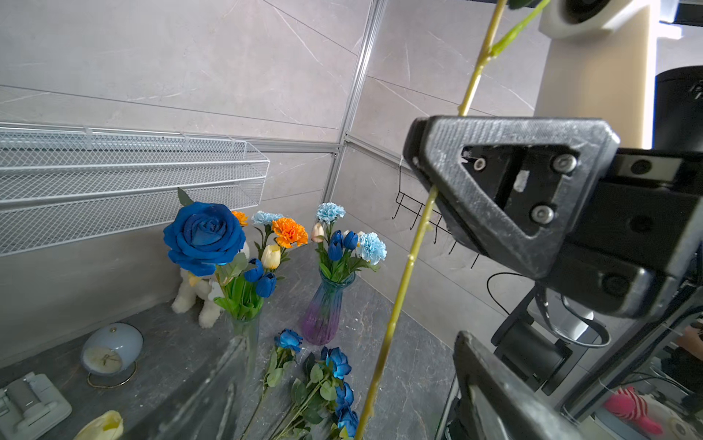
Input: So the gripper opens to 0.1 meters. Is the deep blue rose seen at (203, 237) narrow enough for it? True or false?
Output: true
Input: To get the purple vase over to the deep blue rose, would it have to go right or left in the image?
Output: left
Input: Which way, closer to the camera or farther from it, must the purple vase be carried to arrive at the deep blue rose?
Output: closer
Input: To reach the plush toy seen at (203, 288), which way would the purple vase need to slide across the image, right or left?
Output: left
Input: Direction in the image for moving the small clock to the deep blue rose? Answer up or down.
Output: up
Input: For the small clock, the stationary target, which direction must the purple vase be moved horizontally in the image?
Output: left
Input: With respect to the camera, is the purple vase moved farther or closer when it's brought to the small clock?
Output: closer
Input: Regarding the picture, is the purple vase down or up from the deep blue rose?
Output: down
